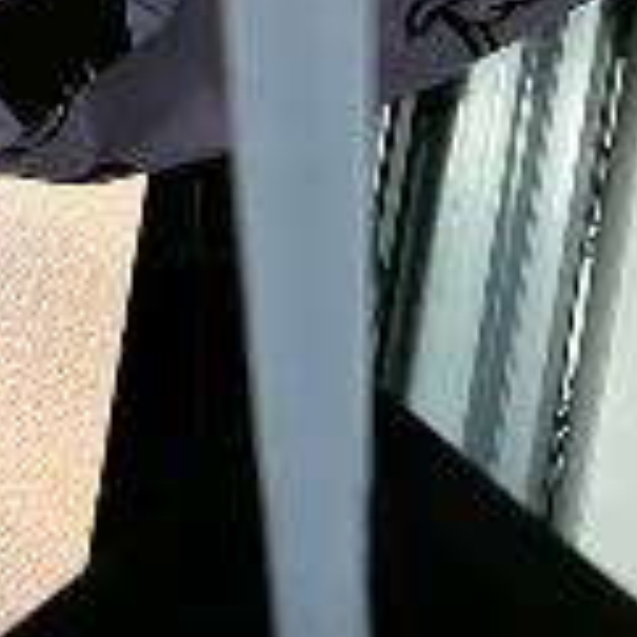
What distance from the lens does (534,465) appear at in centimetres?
29.5

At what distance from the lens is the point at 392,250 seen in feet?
0.942

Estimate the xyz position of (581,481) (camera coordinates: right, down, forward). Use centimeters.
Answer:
(6.1, 3.8, 29.6)

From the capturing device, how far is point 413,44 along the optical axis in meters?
0.257

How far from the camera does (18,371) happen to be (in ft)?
0.914

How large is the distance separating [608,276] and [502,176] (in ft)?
0.111

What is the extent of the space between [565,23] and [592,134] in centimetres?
2.6

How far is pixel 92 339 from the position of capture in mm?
280

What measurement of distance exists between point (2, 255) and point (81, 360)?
2.9cm

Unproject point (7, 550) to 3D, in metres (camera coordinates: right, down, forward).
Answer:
(-0.068, 0.051, 0.282)

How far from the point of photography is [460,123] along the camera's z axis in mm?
286

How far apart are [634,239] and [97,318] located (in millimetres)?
124

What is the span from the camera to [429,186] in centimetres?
28.7

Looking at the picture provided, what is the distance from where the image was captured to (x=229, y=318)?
11.13 inches

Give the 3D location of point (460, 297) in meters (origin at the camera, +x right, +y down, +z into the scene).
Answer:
(0.032, -0.005, 0.289)

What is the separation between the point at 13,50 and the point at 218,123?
0.193ft

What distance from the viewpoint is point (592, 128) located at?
0.949 ft

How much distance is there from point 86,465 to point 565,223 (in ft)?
0.398
